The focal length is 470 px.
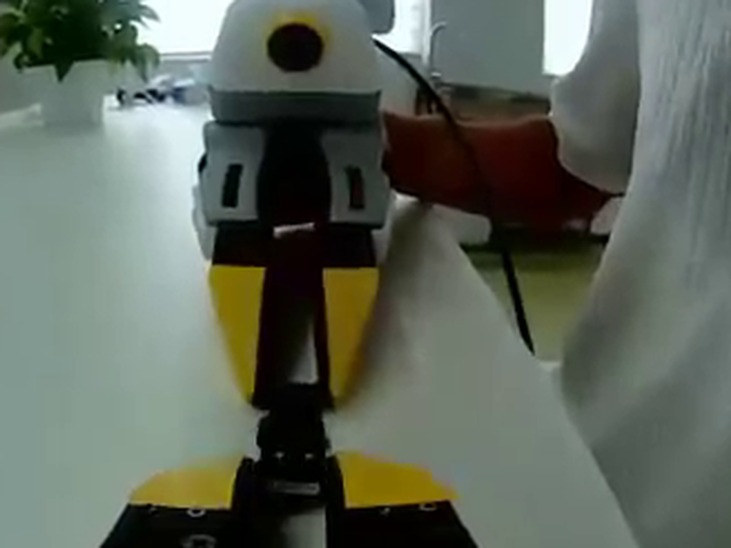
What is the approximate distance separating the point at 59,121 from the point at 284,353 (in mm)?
811

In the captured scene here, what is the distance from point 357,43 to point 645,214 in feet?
0.544

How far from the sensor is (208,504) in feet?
0.270

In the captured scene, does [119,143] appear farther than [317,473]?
Yes

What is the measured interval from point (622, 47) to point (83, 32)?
2.730 ft

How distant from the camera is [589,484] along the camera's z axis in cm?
13.2

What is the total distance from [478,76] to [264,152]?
2188 mm

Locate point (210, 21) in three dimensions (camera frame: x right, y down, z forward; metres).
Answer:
(-0.710, -1.223, 1.946)

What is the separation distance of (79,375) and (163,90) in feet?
3.947

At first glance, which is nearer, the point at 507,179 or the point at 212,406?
the point at 212,406

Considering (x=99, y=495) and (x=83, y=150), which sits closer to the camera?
(x=99, y=495)

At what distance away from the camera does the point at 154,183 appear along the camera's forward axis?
0.381 metres

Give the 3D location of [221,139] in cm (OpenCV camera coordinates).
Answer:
(-6.5, -6.2, 20.4)

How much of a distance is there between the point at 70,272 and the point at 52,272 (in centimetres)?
1.1

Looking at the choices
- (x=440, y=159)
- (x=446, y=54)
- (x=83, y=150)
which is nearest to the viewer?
(x=440, y=159)

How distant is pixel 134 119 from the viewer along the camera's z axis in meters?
0.786

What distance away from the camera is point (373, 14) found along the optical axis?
0.204 metres

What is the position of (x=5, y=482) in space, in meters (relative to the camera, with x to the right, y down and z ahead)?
(-0.098, 0.064, 0.096)

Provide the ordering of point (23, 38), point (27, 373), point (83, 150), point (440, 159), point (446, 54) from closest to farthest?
1. point (27, 373)
2. point (440, 159)
3. point (83, 150)
4. point (23, 38)
5. point (446, 54)

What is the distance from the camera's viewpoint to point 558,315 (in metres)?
1.837

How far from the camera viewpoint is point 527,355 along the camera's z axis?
0.197m

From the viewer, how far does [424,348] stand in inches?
7.68

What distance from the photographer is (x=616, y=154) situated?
31.6 cm
